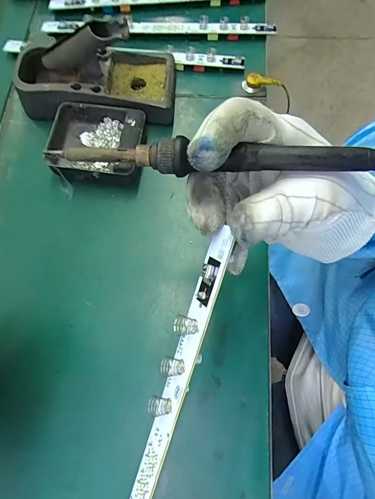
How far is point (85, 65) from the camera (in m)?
0.31
